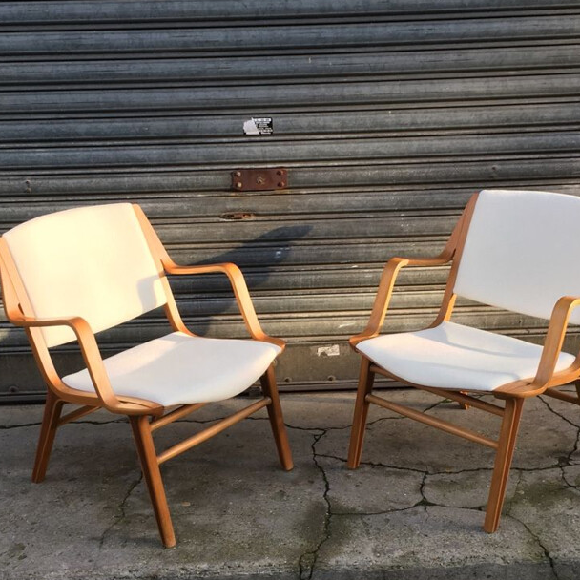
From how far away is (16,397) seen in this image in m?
3.55

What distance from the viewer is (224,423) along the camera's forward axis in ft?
8.09

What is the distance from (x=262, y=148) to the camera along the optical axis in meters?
3.28

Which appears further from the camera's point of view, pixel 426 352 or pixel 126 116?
pixel 126 116

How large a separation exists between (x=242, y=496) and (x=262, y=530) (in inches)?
9.7

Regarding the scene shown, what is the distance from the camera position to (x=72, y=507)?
2.47m

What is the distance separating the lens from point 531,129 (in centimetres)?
327

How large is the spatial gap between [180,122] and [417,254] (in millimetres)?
1364

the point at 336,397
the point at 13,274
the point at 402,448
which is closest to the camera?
the point at 13,274

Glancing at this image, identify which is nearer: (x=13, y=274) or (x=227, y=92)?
(x=13, y=274)

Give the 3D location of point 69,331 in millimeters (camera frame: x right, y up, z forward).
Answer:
(-861, -163, 2553)

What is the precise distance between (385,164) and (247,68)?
82 cm

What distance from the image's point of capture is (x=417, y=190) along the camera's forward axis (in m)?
3.34

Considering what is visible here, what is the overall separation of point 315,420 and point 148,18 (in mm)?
2073

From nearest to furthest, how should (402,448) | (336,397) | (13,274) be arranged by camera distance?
(13,274)
(402,448)
(336,397)

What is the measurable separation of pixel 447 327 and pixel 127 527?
154 cm

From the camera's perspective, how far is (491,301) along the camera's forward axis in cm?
280

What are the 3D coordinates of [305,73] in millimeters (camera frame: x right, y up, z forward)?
(76, 1037, 3206)

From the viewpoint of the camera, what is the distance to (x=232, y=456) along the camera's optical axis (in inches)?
112

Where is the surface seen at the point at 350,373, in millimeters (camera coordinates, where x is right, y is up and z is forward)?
(335, -462, 3592)

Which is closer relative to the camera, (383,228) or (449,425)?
(449,425)

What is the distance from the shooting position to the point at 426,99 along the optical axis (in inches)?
127

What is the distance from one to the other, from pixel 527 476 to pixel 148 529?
1.50 meters
